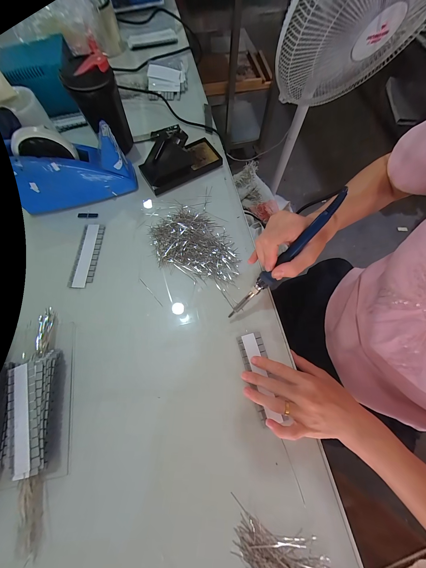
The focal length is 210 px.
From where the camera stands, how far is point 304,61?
0.521 m

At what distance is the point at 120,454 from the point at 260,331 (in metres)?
0.262

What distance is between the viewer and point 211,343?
13.28 inches

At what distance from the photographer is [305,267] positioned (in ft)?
0.896

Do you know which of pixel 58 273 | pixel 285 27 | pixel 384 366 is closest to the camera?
pixel 384 366

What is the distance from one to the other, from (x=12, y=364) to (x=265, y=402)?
369 mm

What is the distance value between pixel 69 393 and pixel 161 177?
40.1cm

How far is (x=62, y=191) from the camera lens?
0.384 metres

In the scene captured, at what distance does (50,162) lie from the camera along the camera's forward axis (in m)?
0.348

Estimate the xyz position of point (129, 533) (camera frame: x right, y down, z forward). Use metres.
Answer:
(-0.111, 0.333, 0.282)

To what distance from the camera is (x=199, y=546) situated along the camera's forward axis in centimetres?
26.3

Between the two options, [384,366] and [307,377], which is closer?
[307,377]

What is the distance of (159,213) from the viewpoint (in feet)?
1.358

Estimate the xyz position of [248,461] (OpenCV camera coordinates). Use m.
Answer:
(0.048, 0.237, 0.283)

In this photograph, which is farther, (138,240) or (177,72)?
(177,72)

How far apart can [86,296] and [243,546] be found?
15.58 inches

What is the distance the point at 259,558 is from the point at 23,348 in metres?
0.415

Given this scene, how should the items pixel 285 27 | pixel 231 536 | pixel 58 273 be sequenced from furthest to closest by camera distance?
pixel 285 27, pixel 58 273, pixel 231 536

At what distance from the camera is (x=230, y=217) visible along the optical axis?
416 millimetres

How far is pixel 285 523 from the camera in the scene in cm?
25.9

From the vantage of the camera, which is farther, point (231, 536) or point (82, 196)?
point (82, 196)

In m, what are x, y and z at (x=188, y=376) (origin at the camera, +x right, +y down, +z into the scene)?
(-0.037, 0.138, 0.318)

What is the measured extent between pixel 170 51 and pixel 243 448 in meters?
0.925
